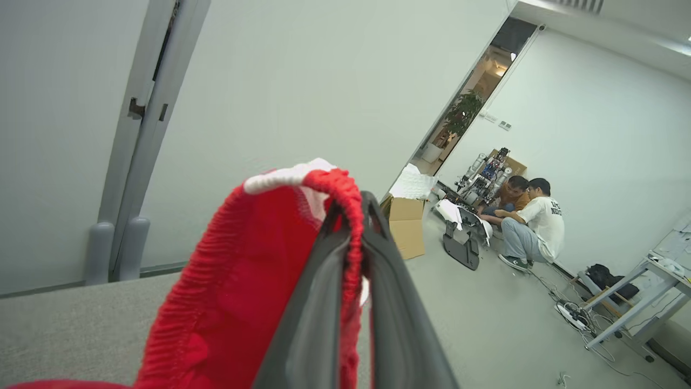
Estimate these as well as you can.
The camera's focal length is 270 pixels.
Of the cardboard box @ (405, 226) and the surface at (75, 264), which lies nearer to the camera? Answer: the surface at (75, 264)
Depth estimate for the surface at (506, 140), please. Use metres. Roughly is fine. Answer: 3.21 m
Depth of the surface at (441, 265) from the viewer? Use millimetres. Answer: 1514 mm
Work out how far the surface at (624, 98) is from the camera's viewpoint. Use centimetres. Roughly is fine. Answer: 256 cm
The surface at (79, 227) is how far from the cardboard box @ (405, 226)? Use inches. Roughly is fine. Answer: 49 in
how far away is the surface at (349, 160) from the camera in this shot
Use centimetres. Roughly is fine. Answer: 82 cm
